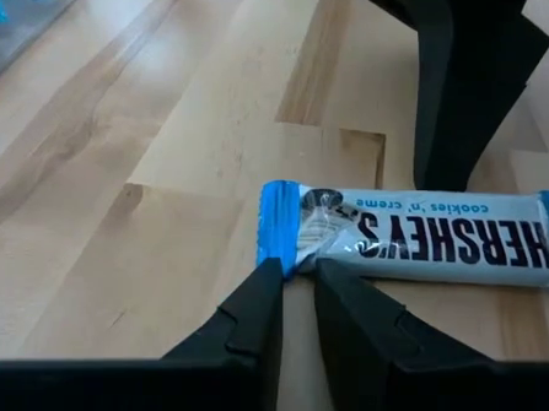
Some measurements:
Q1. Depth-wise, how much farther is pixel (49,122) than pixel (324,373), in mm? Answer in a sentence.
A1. Subtracting the depth of pixel (324,373) from that of pixel (49,122) gives 65 millimetres.

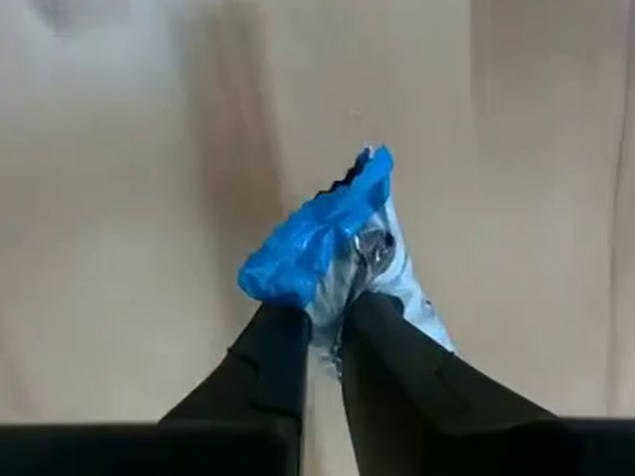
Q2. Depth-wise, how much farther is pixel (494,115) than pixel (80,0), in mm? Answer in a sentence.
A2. Subtracting the depth of pixel (80,0) from that of pixel (494,115) gives 22 millimetres.

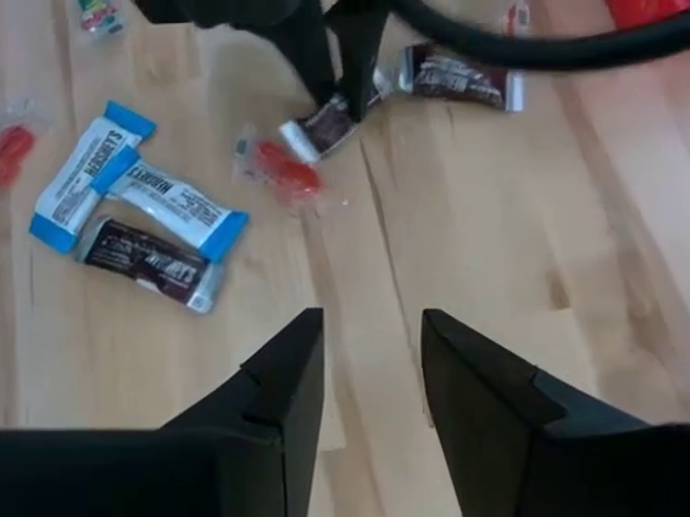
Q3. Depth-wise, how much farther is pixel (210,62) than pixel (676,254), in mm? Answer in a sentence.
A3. Subtracting the depth of pixel (676,254) from that of pixel (210,62) gives 51 millimetres.

